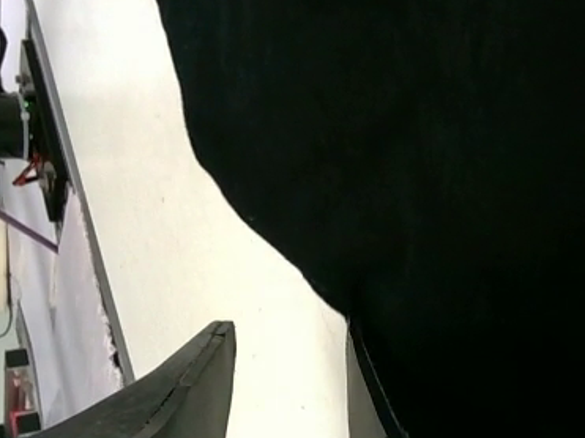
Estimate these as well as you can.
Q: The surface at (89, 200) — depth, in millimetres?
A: 474 millimetres
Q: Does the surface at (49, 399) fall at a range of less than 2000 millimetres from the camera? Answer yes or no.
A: yes
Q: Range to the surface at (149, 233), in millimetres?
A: 345 millimetres
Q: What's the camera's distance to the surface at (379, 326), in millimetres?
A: 136 millimetres
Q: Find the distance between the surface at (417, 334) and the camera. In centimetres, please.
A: 12.7 centimetres
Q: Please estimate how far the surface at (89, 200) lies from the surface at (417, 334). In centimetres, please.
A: 39.3 centimetres
